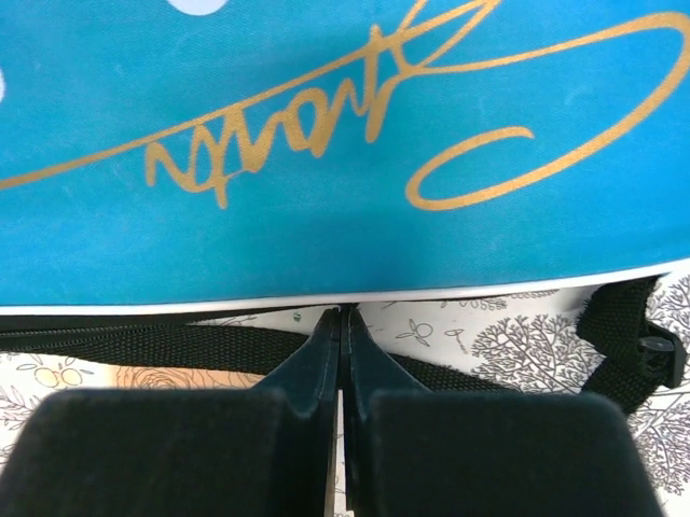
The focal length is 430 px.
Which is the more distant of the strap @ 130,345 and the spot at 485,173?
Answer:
strap @ 130,345
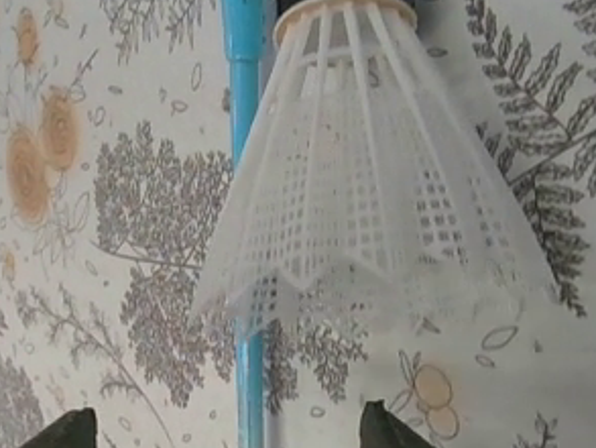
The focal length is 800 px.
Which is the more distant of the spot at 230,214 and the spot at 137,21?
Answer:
spot at 137,21
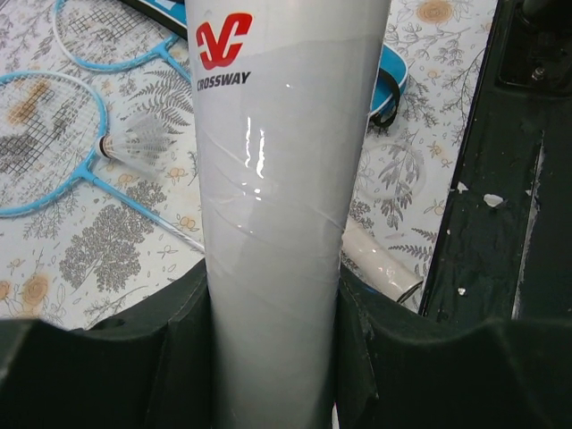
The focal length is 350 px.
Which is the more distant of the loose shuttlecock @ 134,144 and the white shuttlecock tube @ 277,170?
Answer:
loose shuttlecock
